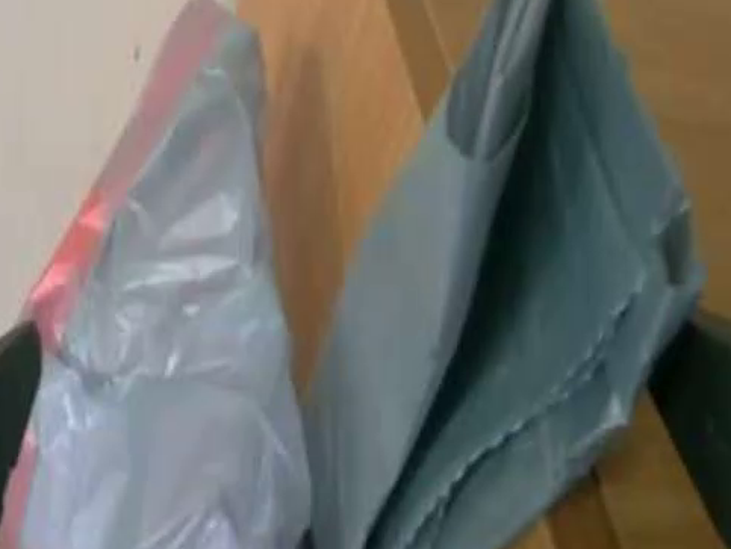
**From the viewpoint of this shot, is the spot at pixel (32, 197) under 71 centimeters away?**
yes

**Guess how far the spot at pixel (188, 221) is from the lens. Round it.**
18 centimeters

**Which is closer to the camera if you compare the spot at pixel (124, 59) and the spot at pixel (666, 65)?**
the spot at pixel (666, 65)

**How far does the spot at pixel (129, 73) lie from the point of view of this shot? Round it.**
39 centimeters

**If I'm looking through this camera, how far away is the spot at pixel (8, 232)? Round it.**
43 centimeters

